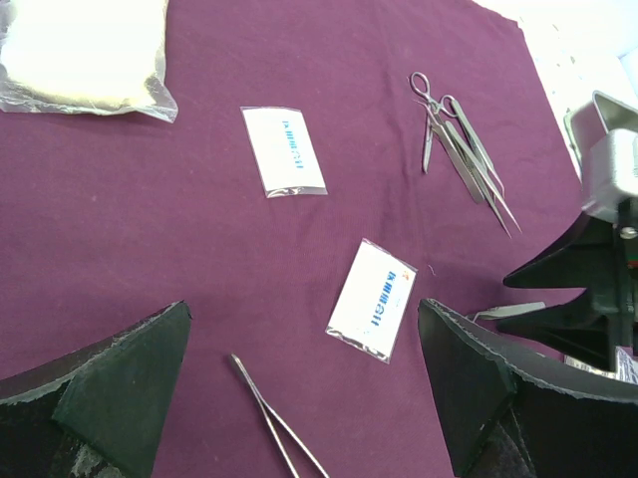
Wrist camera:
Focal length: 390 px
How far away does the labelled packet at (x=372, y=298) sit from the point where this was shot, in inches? 10.4 in from the camera.
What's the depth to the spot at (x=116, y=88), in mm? 210 mm.
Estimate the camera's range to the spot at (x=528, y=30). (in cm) The spot at (x=528, y=30) sits about 58.8 cm away.
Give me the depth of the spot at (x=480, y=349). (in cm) The camera is 9.4 cm from the spot at (x=480, y=349).
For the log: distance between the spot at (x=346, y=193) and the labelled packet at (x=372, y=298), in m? That's roughly 0.080 m.
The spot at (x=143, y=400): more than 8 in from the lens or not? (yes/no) No
